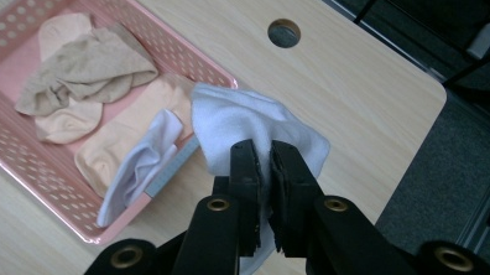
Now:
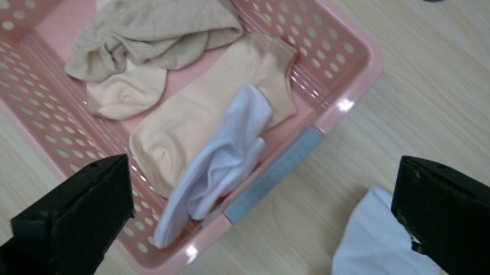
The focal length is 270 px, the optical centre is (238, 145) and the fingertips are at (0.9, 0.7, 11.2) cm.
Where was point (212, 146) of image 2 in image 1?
[135, 149]
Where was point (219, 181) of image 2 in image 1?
[145, 176]
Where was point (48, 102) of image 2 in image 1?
[3, 133]
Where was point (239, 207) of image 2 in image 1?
[155, 186]
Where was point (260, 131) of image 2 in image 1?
[174, 141]
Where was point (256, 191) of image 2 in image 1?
[165, 174]
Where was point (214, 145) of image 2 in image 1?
[137, 149]
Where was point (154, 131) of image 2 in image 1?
[94, 150]
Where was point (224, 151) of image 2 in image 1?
[146, 154]
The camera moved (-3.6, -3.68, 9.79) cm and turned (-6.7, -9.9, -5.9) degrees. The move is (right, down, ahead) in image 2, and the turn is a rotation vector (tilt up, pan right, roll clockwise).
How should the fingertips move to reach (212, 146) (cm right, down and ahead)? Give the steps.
Match in image 1: (135, 149)
Lens distortion: small
With the camera's turn undone = (135, 149) rotated by (6.7, 9.9, 5.9) degrees = (187, 110)
Shift in y = 110 − 146 = -36 px
Pixels from centre = 110 − 145 = -35 px
Depth = (focal length × move down − pixels from centre × move ahead) / shift = (270 × (-3.68) − (-35) × 9.79) / (-36) = (-993.6 − (-342.65)) / (-36) = -650.95 / (-36) = 18.1 cm
Right of the camera = (x − centre x) × depth / focal length = (212 − 238) × 18.1 / 270 = -1.7 cm
Down from the camera = (y − centre y) × depth / focal length = (146 − 145) × 18.1 / 270 = 0.1 cm
From the fingertips = (right, down, depth) − fingertips = (-1.7, 0.1, 18.1) − (0.9, 0.7, 11.2) = (-2.6, -0.6, 6.9) cm
Between the fingers? no
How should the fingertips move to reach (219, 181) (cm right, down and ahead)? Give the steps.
Match in image 1: (145, 176)
Lens distortion: small
With the camera's turn undone = (145, 176) rotated by (6.7, 9.9, 5.9) degrees = (194, 137)
Shift in y = 137 − 181 = -44 px
Pixels from centre = 137 − 145 = -8 px
Depth = (focal length × move down − pixels from centre × move ahead) / shift = (270 × (-3.68) − (-8) × 9.79) / (-44) = (-993.6 − (-78.32)) / (-44) = -915.28 / (-44) = 20.8 cm
Right of the camera = (x − centre x) × depth / focal length = (219 − 238) × 20.8 / 270 = -1.5 cm
Down from the camera = (y − centre y) × depth / focal length = (181 − 145) × 20.8 / 270 = 2.8 cm
From the fingertips = (right, down, depth) − fingertips = (-1.5, 2.8, 20.8) − (0.9, 0.7, 11.2) = (-2.4, 2.1, 9.6) cm
Between the fingers? no
